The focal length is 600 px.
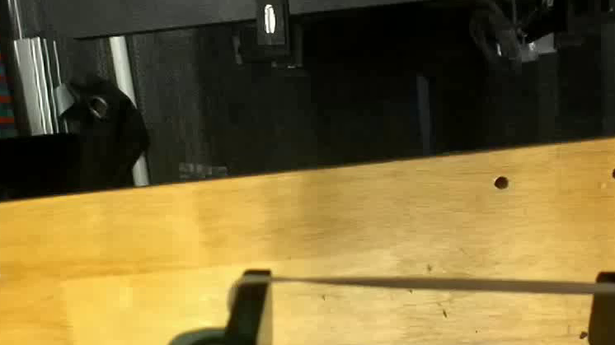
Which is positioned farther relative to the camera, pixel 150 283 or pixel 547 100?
pixel 547 100

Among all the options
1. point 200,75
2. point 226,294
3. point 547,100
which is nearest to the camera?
point 226,294

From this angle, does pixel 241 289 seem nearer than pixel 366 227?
Yes

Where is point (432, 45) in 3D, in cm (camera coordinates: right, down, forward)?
(23.9, -24.2, 116.5)

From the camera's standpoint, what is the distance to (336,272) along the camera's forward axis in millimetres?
456

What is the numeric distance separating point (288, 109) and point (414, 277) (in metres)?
0.805

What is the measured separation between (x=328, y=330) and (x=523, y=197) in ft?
0.580

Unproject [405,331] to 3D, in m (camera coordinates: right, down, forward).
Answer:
(0.075, 0.122, 0.454)

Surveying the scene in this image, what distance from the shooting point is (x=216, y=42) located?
1230 mm

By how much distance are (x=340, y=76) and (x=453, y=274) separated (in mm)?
796

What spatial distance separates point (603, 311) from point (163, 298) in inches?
14.98

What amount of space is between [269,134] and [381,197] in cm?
80.0

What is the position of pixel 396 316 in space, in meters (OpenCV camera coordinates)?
(0.068, 0.110, 0.454)

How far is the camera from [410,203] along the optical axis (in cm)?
44.5

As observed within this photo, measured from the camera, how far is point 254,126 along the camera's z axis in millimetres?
1235

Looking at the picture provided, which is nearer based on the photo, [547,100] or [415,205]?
[415,205]

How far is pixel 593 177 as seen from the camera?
427 millimetres

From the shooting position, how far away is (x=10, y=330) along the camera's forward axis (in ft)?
1.621

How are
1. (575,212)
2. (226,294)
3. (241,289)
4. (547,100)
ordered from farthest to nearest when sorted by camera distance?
1. (547,100)
2. (226,294)
3. (575,212)
4. (241,289)

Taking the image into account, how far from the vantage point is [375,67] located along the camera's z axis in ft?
3.885

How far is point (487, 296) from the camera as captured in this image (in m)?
0.444

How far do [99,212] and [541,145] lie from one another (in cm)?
33.6

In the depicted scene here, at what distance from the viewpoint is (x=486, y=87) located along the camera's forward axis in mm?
1160
